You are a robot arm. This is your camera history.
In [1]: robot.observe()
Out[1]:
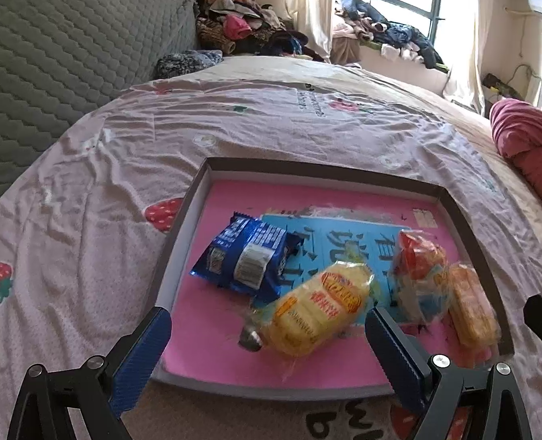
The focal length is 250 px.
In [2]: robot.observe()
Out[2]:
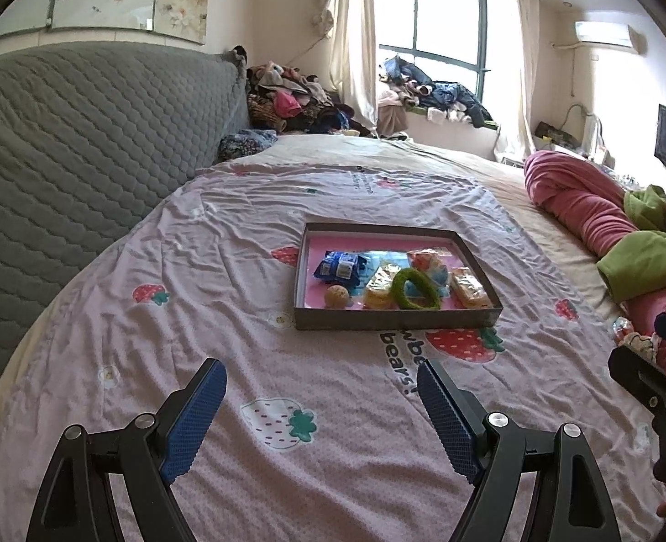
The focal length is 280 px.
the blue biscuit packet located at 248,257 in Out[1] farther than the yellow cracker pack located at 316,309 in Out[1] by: 0.03 metres.
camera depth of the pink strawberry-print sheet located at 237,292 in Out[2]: 0.40 metres.
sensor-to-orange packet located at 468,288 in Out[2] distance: 0.39 metres.
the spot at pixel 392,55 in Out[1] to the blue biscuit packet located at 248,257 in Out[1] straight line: 2.75 metres.
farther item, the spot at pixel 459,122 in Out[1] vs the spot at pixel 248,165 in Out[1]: The spot at pixel 459,122 in Out[1].
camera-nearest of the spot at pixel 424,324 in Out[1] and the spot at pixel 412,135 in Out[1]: The spot at pixel 424,324 in Out[1].
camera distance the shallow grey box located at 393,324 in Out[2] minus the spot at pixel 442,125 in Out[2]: -2.12 metres.
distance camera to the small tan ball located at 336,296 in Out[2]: 0.38 metres.
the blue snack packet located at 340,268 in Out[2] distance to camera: 0.43 metres.
